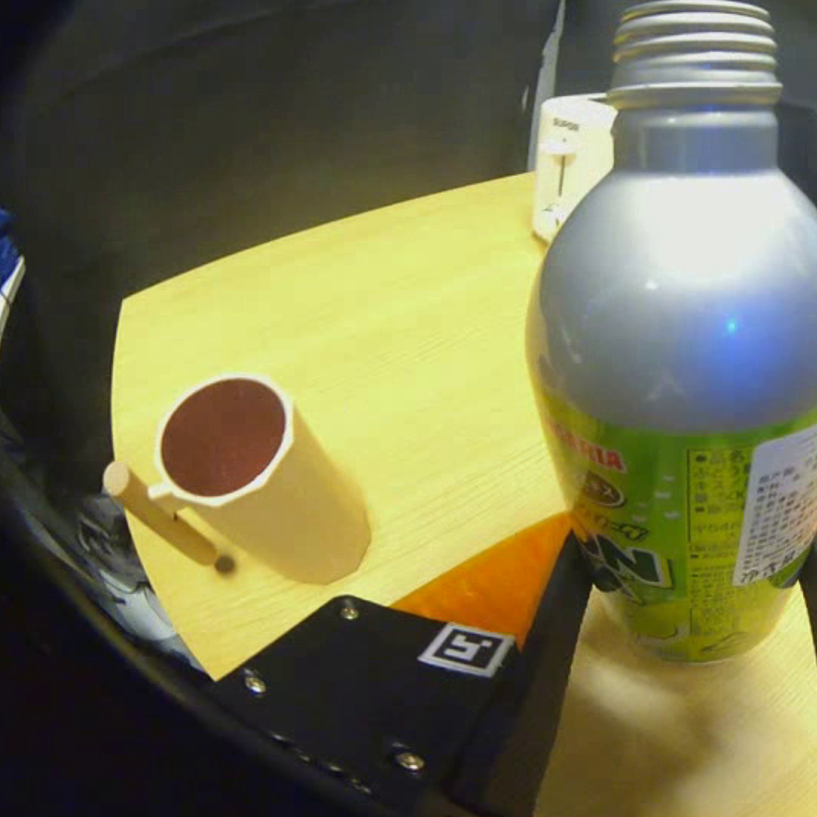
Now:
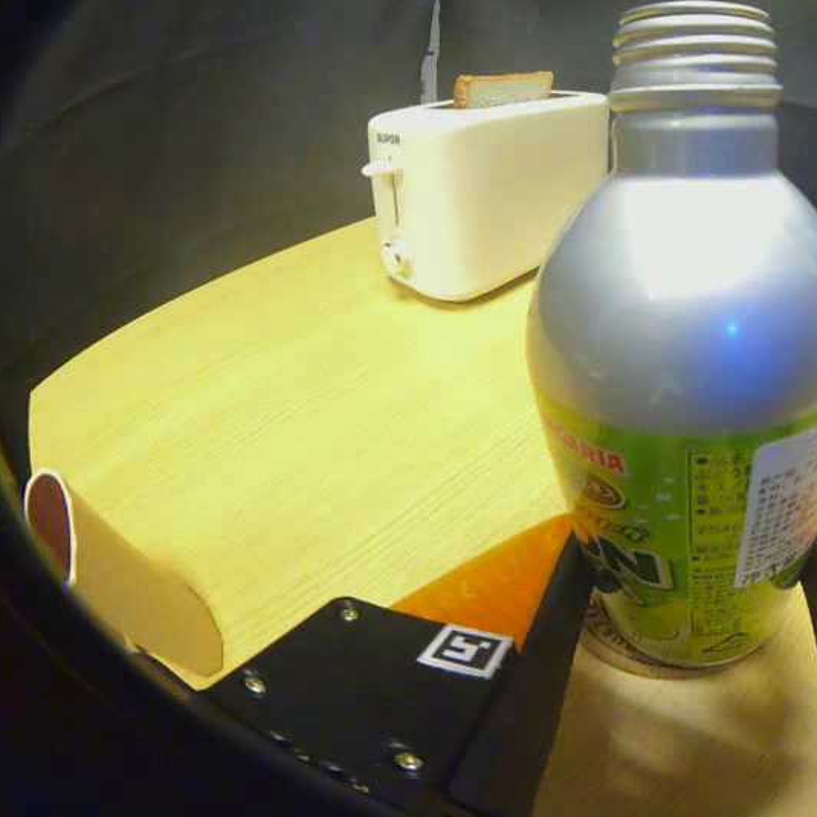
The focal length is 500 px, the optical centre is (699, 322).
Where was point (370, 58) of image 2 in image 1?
[501, 28]
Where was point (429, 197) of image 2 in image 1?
[591, 173]
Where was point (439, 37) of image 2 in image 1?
[564, 17]
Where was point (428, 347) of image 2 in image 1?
hidden
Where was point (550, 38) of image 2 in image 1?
hidden
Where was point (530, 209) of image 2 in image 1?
hidden
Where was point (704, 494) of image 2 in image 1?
moved
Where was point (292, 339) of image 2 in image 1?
[436, 280]
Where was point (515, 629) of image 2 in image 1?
on the gripper
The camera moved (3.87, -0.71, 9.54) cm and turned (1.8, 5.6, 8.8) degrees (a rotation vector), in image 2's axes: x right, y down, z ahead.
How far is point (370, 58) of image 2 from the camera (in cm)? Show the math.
Match in image 1: (501, 28)
Lens distortion: too large to triangulate
Estimated depth ≈ 64.5 cm
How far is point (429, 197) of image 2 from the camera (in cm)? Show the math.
Match in image 1: (591, 173)
Lens distortion: too large to triangulate
Estimated depth ≈ 32.3 cm
